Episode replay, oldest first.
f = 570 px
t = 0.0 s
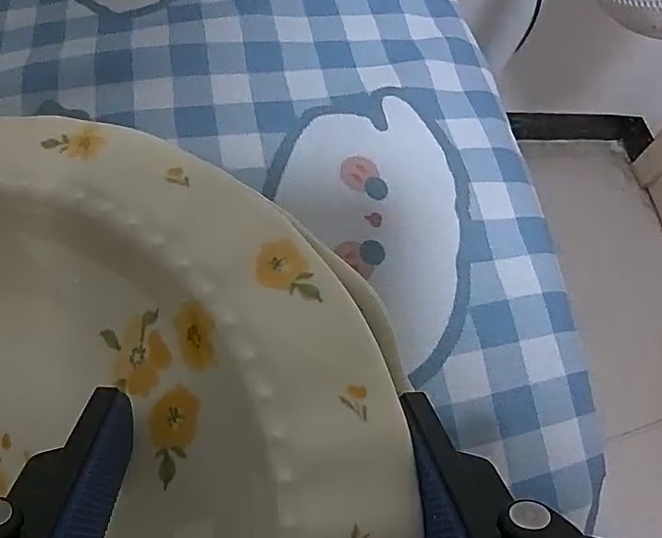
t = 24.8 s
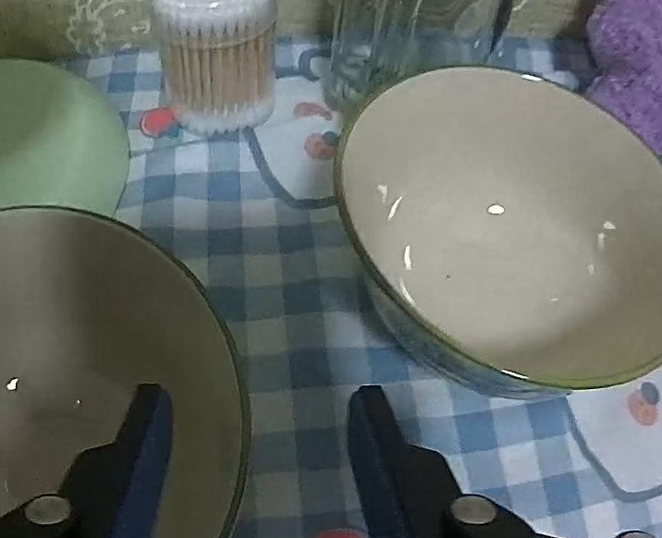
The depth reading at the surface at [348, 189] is 16 centimetres.
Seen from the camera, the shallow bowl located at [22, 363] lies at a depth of 16 centimetres.
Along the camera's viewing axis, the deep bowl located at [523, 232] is 21 centimetres out.
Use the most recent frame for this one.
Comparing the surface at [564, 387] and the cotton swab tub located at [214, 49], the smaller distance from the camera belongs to the surface at [564, 387].
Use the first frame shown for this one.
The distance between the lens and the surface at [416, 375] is 17 centimetres.
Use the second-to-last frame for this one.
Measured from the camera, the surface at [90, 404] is 10 centimetres away.
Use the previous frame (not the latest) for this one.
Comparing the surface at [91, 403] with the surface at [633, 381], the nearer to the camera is the surface at [91, 403].
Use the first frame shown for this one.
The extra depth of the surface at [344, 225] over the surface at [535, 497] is 3 centimetres.
